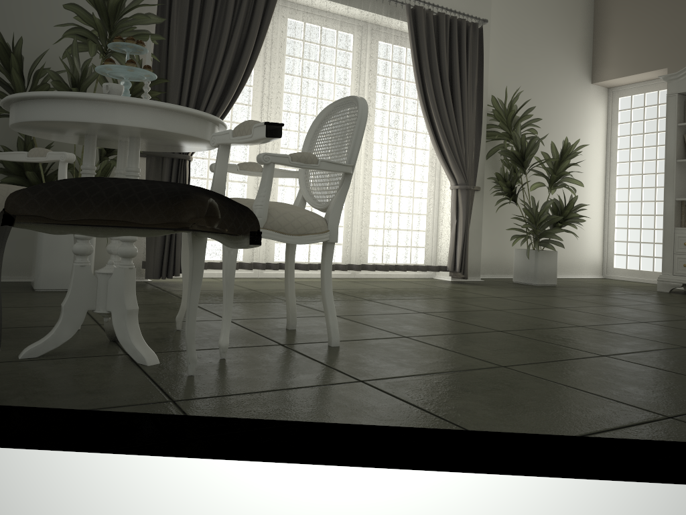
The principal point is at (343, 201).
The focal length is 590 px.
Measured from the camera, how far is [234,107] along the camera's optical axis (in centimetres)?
476

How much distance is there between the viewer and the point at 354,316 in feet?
10.5

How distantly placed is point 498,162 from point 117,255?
5356 mm

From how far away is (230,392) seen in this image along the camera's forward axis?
64.9 inches

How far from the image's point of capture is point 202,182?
4.61 meters

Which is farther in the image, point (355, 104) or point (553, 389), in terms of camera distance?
point (355, 104)

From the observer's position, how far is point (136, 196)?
5.57 feet

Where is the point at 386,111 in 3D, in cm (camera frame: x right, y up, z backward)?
(41, 85, -558)

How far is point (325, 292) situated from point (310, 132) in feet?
2.66

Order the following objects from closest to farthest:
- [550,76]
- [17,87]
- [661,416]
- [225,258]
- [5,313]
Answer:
[661,416] → [225,258] → [5,313] → [17,87] → [550,76]

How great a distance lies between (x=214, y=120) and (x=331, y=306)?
0.88 meters

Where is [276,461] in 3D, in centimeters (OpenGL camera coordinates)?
(-16, -63, -144)

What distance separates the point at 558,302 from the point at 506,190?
6.42 feet

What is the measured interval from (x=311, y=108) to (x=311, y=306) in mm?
2152

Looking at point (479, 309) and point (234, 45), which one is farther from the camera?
point (234, 45)

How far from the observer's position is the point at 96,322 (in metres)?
2.63

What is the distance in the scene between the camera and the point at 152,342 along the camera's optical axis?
2.26 metres

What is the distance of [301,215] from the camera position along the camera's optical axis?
2.27 m

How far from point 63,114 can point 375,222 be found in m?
3.86

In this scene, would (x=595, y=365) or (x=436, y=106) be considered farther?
(x=436, y=106)

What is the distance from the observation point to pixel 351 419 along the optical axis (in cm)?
147

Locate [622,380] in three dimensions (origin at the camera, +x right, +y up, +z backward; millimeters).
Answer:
(960, -615, -2034)

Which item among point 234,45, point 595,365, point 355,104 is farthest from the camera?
point 234,45
